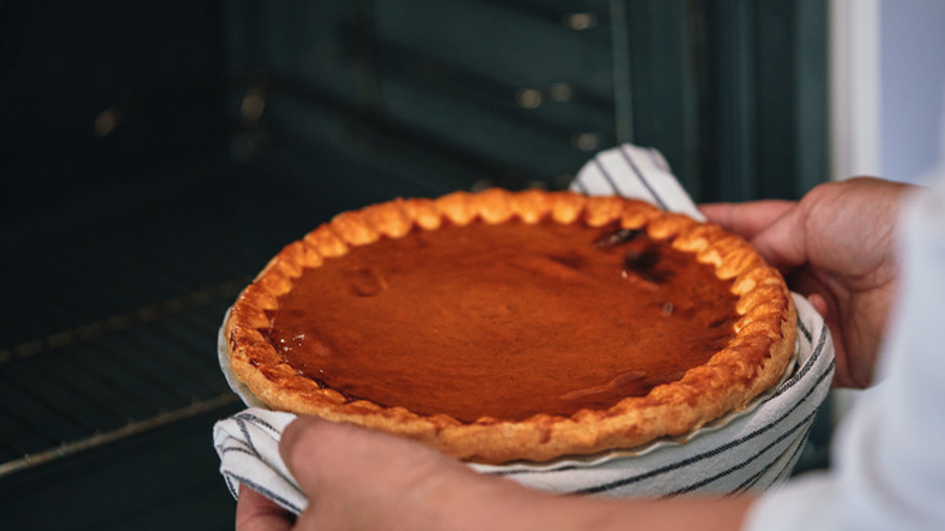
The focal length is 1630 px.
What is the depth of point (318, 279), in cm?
78.8
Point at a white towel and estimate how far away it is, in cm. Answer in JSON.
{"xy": [624, 471], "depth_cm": 64.4}
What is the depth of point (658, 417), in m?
0.65
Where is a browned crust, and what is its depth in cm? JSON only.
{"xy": [542, 430], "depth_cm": 64.2}
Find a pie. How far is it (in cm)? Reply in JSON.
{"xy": [516, 324], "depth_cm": 74.6}
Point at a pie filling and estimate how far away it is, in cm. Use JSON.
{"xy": [502, 321], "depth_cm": 74.9}
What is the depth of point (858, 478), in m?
0.50
